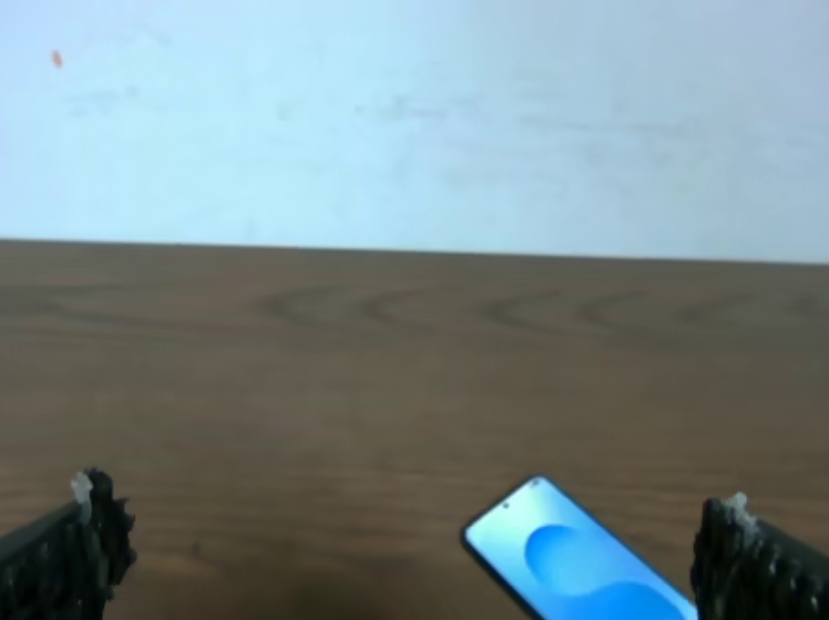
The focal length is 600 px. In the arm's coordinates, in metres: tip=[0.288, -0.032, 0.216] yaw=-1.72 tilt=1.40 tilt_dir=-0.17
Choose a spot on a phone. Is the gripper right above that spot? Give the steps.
Phone: at (606, 606)
Going straight down, the gripper lands: below the image
Error right in the image ≈ 0.125 m
Error up in the image ≈ 0.113 m
Image right, in the arm's axes = (cos(yaw), sin(yaw)) = (cos(-1.72), sin(-1.72)) = (-0.149, -0.989)
Image up, in the arm's axes = (-sin(yaw), cos(yaw)) = (0.989, -0.149)
Move = error right × image right + error up × image up = 0.125 × (-0.149, -0.989) + 0.113 × (0.989, -0.149) = (0.093, -0.140) m
Goal = tip + move = (0.288, -0.032) + (0.093, -0.140) = (0.381, -0.172) m
Distance to move = √(0.093² + (-0.140)²) = 0.168 m
Lined up (within 0.02 m)? 0.168 ≥ 0.02, so no
